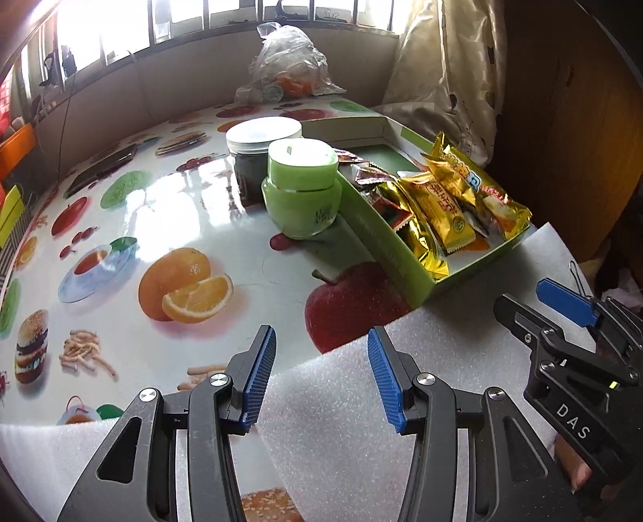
Q: What's the depth to point (308,258)? Use millimetres. No need to be exact. Digits only.
A: 181
Q: What's the z-distance of point (197,327) from the camera? Use millimetres. No need to be exact. Digits only.
A: 144
Q: Depth of point (244,335) from the viewer? Use millimetres. No need to be exact. Digits only.
A: 143
Q: In this image, which is closer: point (429,116) or point (490,285)?
A: point (490,285)
